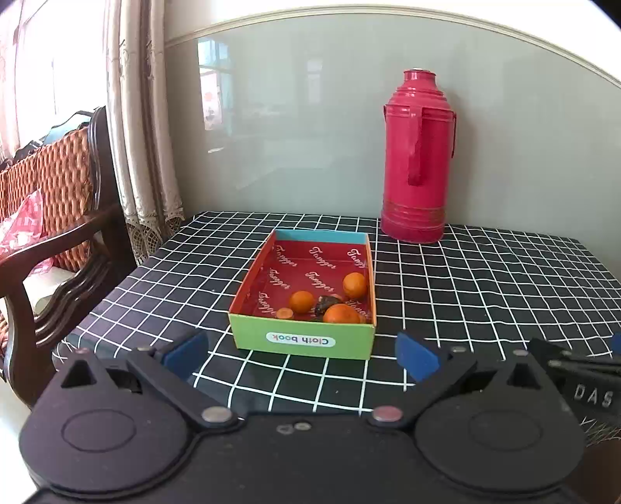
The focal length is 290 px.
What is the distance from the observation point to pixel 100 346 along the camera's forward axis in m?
0.33

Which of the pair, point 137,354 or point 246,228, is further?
point 246,228

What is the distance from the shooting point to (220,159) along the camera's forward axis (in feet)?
2.41

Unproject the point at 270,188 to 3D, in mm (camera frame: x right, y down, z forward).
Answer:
(-90, -197, 742)

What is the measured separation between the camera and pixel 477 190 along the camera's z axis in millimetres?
616

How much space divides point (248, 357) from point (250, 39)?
0.72 meters

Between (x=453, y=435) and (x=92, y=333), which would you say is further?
(x=92, y=333)

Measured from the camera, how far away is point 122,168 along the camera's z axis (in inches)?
24.64

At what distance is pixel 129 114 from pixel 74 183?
34.5 cm

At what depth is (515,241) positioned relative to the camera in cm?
56.3

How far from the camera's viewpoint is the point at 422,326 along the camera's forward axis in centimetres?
36.1

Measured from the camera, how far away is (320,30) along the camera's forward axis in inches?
20.48

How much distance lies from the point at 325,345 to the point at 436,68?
0.64 meters

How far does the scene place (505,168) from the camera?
568 millimetres

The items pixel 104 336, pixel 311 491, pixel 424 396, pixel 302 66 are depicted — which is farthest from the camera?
pixel 302 66

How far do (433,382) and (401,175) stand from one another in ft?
1.70

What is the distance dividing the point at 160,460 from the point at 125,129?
0.78 m

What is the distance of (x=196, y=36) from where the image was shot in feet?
1.87

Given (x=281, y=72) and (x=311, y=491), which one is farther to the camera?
(x=281, y=72)

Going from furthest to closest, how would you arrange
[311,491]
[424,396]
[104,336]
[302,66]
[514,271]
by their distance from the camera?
1. [302,66]
2. [514,271]
3. [104,336]
4. [424,396]
5. [311,491]

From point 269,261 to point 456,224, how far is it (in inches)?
19.40

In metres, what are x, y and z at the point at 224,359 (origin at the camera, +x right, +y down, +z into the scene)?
(-0.095, 0.116, 0.322)

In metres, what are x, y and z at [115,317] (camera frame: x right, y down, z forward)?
(-0.300, 0.087, 0.382)
